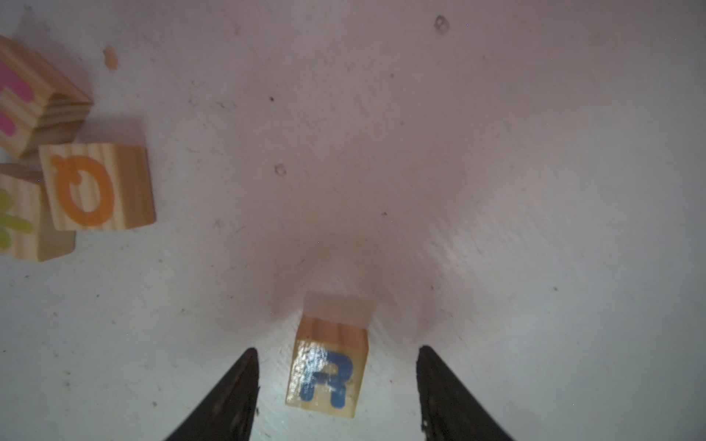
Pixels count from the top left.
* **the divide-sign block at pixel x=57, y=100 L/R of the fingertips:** left
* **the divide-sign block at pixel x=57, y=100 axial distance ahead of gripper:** 3.5 cm
